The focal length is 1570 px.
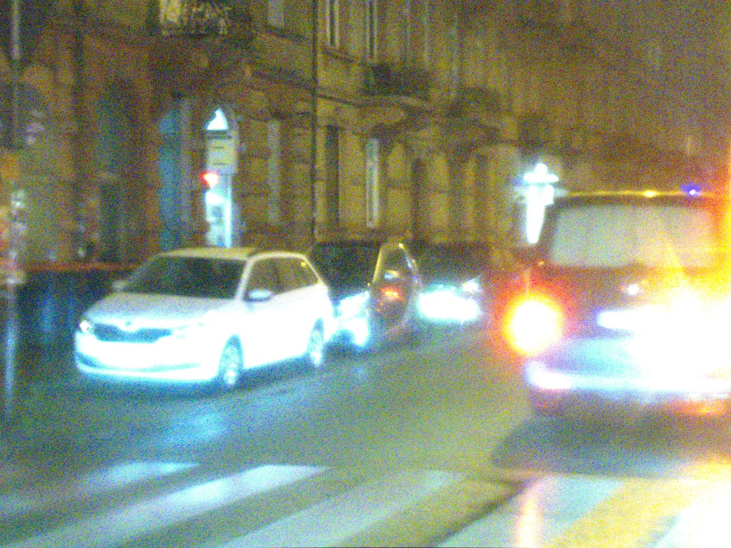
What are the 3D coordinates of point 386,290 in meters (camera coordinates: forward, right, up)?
(21.07, 0.28, -0.22)

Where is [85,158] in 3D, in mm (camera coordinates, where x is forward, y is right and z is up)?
(22418, -4003, 1640)

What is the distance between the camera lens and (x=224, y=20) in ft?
80.6

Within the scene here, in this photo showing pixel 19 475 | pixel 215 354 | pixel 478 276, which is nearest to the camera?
pixel 19 475

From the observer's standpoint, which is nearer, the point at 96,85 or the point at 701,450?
the point at 701,450

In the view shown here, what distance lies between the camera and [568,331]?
40.5ft

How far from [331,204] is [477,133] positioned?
31.7 feet

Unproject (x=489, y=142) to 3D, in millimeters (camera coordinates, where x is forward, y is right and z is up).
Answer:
(41842, 3314, 3497)

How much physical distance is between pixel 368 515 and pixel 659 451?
4.03 metres

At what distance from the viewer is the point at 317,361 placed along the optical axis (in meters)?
19.0

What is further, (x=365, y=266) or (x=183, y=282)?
(x=365, y=266)

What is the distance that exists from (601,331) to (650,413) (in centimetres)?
73

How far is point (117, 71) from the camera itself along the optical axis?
22950mm

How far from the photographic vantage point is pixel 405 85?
35461 mm

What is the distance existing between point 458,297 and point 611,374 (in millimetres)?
13919

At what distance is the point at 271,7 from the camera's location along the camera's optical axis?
94.3ft

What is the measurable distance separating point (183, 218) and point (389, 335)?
597 centimetres

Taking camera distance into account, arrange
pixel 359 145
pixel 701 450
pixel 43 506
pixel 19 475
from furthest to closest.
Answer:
pixel 359 145 → pixel 701 450 → pixel 19 475 → pixel 43 506

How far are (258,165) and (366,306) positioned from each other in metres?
7.77

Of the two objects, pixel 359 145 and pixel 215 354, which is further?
pixel 359 145

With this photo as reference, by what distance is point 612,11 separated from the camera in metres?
59.6

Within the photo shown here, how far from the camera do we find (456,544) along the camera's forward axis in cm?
763

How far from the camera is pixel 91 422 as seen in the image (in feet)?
44.3
